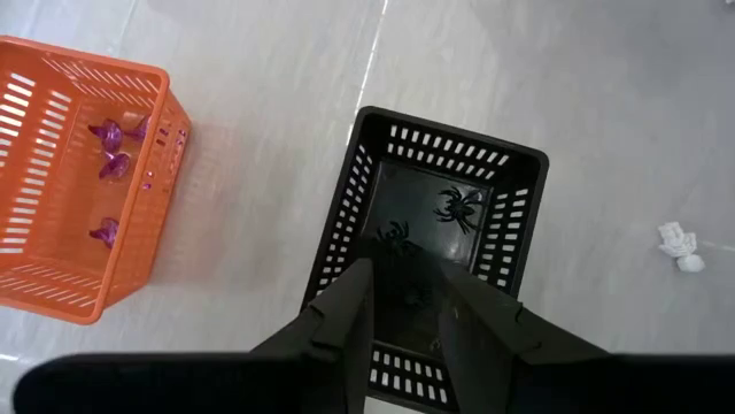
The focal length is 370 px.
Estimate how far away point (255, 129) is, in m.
0.27
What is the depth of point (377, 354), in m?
0.24
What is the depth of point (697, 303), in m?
0.25
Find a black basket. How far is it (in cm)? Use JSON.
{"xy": [438, 194], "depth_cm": 25.9}
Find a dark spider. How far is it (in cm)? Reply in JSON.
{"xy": [457, 212], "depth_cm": 25.7}
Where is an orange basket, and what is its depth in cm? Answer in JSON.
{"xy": [67, 87], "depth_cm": 26.1}
